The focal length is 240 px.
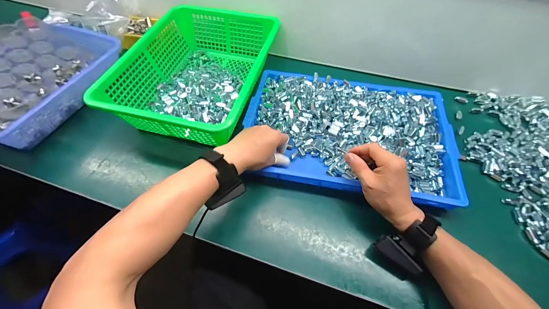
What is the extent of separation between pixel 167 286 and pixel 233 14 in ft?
2.21

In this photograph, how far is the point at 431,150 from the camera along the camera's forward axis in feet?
1.63

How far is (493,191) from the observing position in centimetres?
47.9

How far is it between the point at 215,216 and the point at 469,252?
416mm

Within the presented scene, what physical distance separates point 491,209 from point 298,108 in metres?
0.42

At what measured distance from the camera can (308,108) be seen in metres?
0.56

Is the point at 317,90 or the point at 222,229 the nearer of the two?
the point at 222,229

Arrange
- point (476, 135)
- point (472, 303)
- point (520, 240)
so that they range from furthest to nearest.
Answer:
point (476, 135), point (520, 240), point (472, 303)

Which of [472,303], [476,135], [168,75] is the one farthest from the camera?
[168,75]

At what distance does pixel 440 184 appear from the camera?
476 millimetres

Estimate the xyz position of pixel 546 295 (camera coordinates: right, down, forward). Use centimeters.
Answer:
(43.1, 22.4, 38.8)

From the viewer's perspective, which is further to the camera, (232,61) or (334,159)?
(232,61)

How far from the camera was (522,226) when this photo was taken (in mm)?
443

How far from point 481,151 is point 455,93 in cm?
18.5

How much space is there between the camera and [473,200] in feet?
1.54

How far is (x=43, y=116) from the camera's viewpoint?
531 mm

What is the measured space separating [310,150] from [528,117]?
0.54 meters

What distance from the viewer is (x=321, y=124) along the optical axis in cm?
55.3

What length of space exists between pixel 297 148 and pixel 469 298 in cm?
35.8

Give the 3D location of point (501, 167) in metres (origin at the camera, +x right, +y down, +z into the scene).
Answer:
(0.467, 0.027, 0.503)

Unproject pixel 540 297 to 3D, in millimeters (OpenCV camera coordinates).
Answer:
(424, 228, 391)

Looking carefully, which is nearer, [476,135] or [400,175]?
[400,175]

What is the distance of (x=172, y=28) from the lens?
66.4 cm
